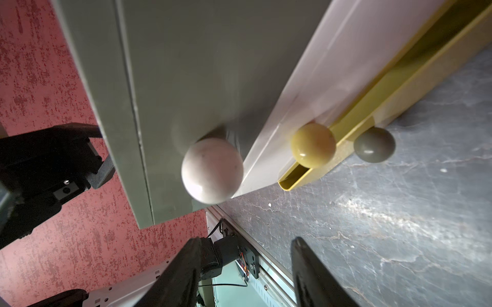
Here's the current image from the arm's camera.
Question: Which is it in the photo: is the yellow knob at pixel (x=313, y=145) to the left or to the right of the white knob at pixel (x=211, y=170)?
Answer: right

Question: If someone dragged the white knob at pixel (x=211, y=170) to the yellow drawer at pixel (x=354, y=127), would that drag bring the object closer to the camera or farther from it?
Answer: farther

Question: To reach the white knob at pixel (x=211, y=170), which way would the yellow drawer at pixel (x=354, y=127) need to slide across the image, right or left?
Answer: left

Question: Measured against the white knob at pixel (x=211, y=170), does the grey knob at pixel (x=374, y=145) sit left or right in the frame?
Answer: right

